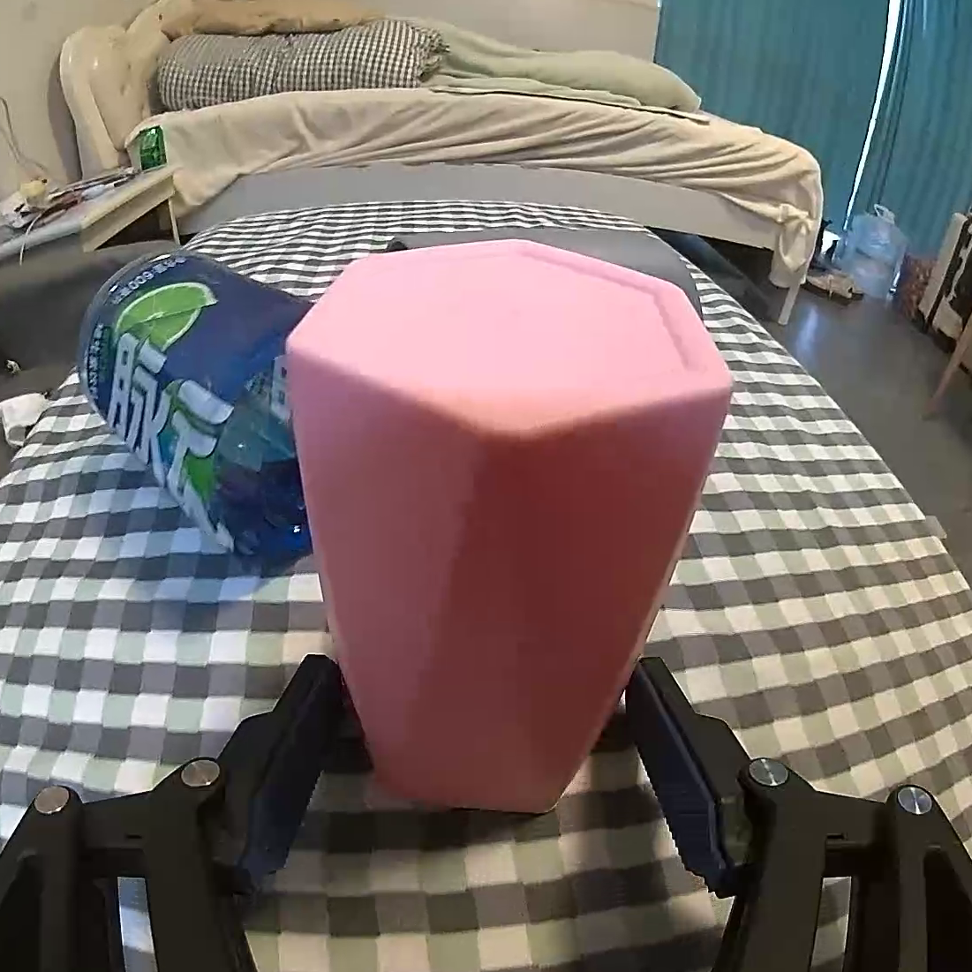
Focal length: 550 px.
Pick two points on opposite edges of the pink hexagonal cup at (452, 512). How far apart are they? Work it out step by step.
Physical span ≈ 4.6 cm
Opposite edges: (300, 464), (666, 581)
Span in the image = √((666 - 300)² + (581 - 464)²) = 384 px
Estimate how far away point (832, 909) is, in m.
0.08
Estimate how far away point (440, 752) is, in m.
0.09
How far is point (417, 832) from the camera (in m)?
0.10
